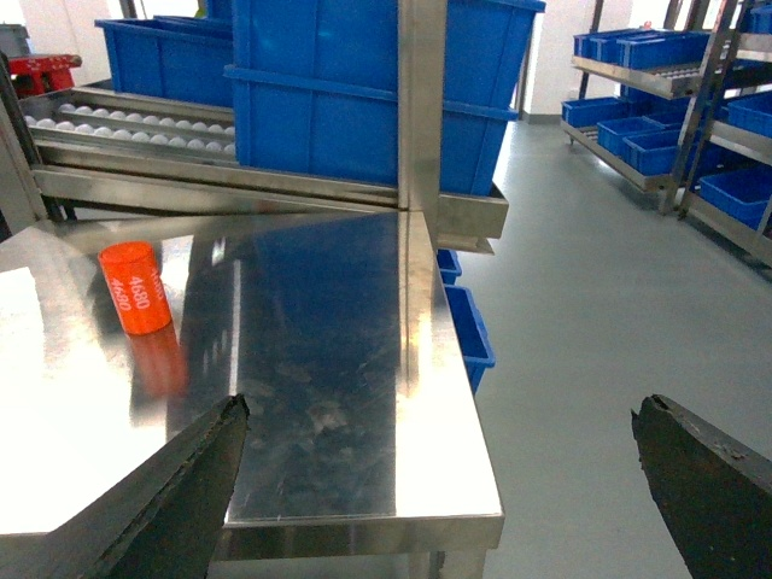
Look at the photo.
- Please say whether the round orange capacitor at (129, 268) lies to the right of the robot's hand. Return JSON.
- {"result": false}
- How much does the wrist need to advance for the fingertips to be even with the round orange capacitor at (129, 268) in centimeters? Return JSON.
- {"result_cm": 32.1}
